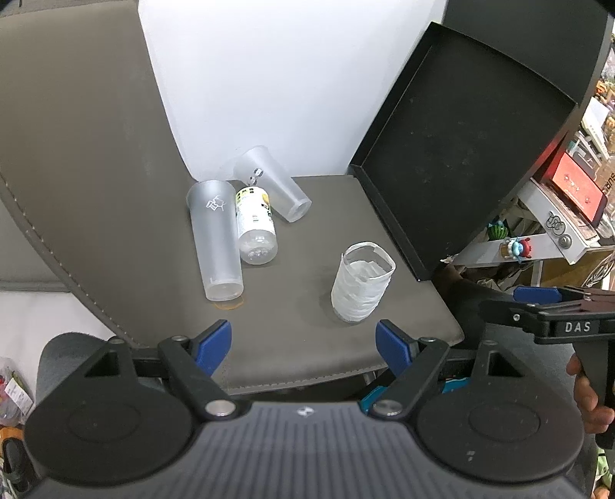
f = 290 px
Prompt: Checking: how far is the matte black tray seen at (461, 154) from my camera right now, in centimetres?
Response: 42.1

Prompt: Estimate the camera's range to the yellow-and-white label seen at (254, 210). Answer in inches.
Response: 18.1

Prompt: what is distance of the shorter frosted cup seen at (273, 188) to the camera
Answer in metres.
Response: 0.510

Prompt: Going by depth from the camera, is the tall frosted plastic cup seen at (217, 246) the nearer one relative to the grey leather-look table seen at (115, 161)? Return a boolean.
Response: False

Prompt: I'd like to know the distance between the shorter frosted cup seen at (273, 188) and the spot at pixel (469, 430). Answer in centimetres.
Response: 50.1

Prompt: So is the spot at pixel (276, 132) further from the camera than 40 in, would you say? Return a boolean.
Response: False

